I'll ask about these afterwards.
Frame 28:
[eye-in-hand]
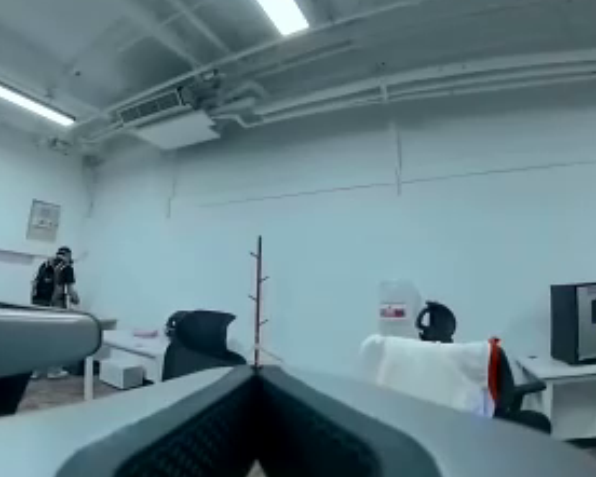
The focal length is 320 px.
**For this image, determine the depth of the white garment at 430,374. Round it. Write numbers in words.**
Two feet

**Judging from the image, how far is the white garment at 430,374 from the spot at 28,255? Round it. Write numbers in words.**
Fifteen feet

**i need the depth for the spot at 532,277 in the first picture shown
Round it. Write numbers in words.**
Seven feet

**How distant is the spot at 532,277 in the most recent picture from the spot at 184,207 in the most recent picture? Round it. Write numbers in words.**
Eleven feet

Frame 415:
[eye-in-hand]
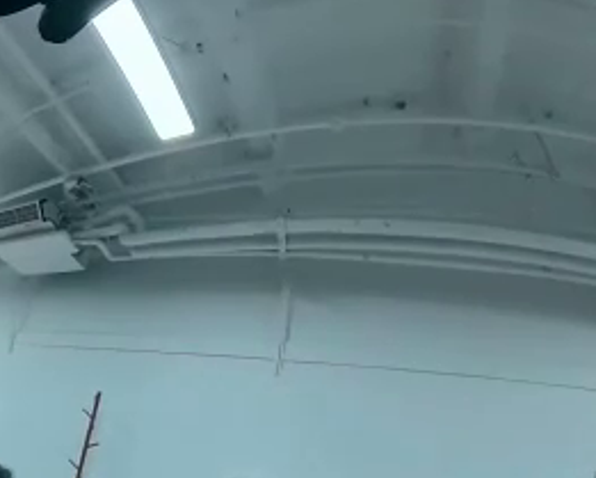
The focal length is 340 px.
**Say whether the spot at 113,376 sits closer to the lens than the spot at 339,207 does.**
Yes

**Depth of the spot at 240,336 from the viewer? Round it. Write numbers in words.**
Eight feet

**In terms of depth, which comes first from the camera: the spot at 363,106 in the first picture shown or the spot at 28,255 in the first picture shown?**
The spot at 363,106 in the first picture shown

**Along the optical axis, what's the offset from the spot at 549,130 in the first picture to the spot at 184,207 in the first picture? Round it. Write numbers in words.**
Four feet

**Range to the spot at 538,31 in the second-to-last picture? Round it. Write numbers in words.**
Seven feet

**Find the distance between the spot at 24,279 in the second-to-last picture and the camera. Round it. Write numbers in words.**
Eleven feet

